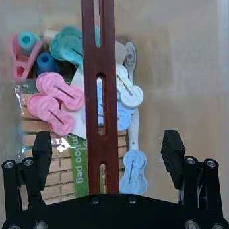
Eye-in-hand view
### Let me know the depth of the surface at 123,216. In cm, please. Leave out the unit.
11.6

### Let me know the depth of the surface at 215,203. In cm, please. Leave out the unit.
14.2

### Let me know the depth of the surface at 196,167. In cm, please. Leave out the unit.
15.5

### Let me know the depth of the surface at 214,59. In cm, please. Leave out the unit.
19.2

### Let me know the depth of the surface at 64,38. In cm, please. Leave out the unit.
26.6

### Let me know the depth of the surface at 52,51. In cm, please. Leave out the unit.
28.0

